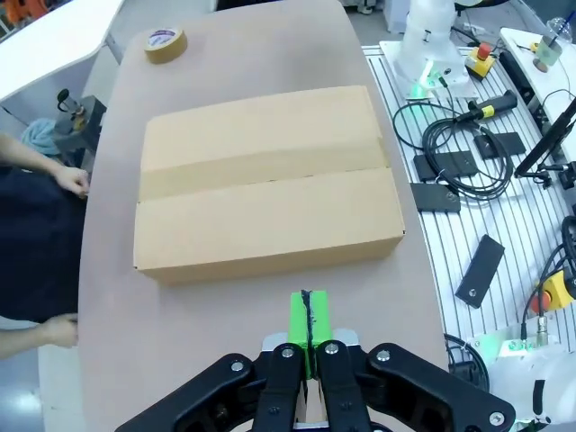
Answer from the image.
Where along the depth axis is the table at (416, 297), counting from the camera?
45.0 cm
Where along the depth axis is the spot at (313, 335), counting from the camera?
11.8 cm
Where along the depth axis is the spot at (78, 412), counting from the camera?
116.5 cm
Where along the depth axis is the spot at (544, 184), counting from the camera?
59.0 cm
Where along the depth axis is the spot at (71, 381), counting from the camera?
122.8 cm
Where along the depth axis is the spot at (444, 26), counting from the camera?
59.9 cm
